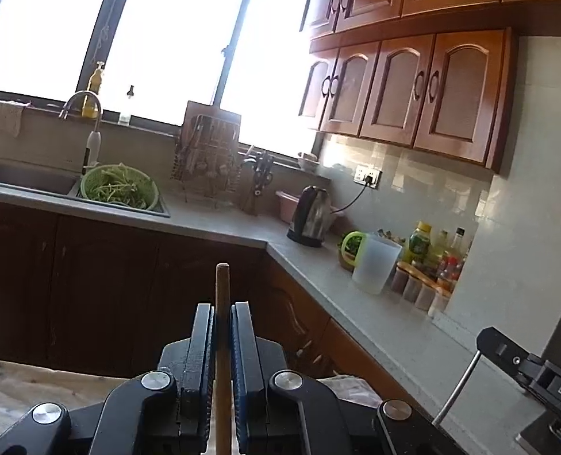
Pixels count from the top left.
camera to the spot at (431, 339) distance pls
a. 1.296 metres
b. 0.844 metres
b
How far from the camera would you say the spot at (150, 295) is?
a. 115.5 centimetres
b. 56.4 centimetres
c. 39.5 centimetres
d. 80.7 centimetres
a
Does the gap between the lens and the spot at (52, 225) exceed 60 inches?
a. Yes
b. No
b
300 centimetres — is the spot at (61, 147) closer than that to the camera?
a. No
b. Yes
b
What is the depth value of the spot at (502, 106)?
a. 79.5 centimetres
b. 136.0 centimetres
a
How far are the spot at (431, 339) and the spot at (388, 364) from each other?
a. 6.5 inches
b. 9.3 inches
b
